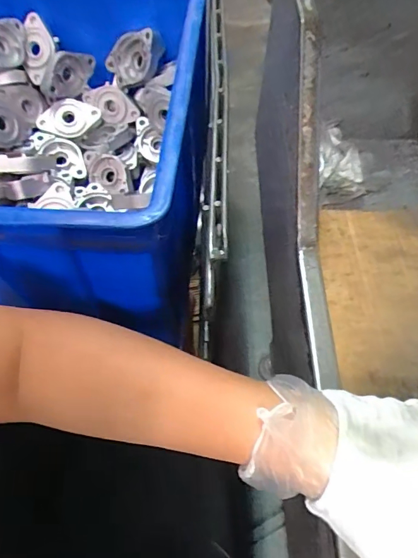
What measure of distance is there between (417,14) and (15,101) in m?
0.590

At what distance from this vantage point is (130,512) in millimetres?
546

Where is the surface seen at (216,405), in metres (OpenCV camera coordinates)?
(0.004, 0.075, 0.251)

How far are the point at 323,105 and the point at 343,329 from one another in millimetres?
381

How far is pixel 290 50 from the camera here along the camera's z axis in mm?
399

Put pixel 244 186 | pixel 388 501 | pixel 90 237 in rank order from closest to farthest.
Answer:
pixel 388 501, pixel 90 237, pixel 244 186

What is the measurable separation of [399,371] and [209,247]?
173 millimetres

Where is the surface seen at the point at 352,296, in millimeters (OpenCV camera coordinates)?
(119, 15, 350)

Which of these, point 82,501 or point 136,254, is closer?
point 136,254

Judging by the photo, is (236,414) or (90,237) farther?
(90,237)

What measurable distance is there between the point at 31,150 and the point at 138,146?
0.175 m

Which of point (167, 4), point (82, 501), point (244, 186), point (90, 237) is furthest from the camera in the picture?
point (244, 186)

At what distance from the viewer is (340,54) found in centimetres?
53.8

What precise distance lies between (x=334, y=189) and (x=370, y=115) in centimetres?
15.9

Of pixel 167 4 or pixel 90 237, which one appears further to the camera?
pixel 167 4

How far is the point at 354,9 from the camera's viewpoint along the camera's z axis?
0.506m

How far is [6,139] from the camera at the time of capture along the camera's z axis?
599mm

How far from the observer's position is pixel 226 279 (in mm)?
1387

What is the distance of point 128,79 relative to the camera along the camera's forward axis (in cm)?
68.3

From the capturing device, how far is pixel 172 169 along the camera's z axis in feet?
1.132

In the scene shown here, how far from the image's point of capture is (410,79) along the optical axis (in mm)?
581

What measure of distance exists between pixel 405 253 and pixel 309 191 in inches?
4.41

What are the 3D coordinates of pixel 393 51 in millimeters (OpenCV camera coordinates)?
(238, -293, 544)
